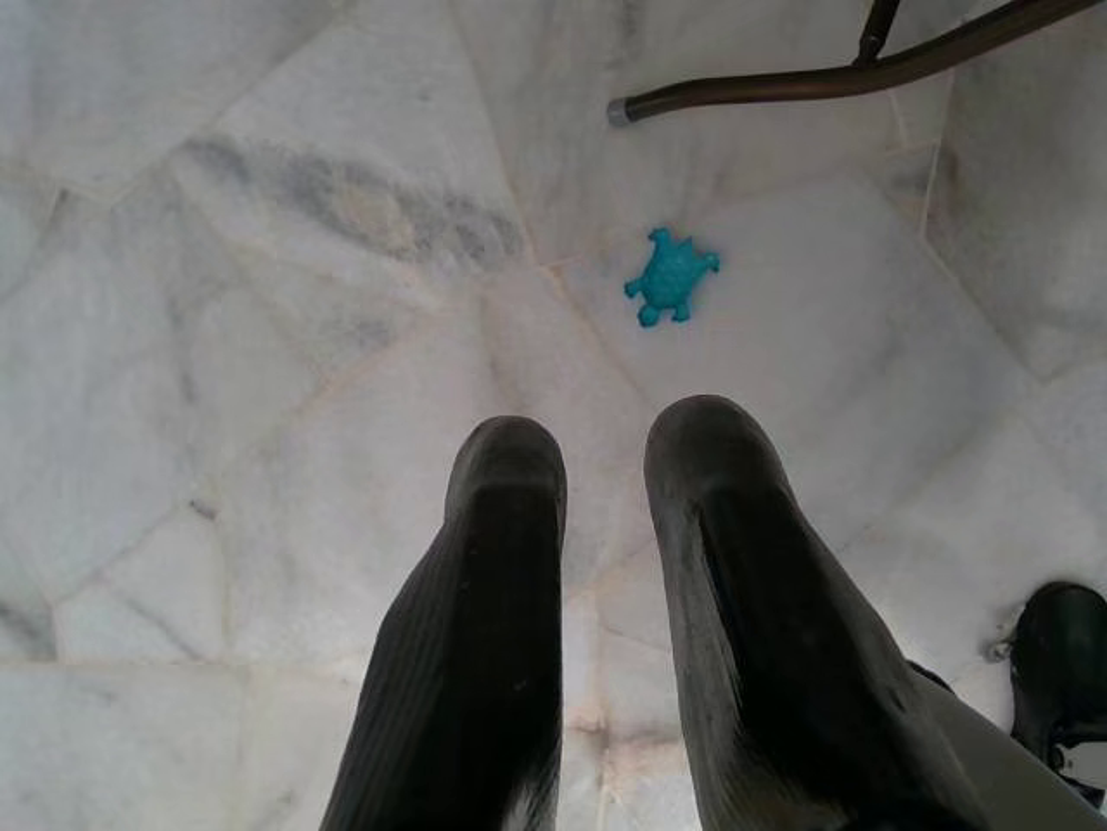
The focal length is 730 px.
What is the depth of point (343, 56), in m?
0.766
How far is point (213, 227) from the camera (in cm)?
78.6
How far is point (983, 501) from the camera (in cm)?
63.9
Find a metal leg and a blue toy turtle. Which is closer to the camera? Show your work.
Metal leg: pixel (832, 78), depth ≈ 53.8 cm
Blue toy turtle: pixel (670, 274), depth ≈ 68.5 cm
Depths: 53.8 < 68.5
Closer to the camera: metal leg
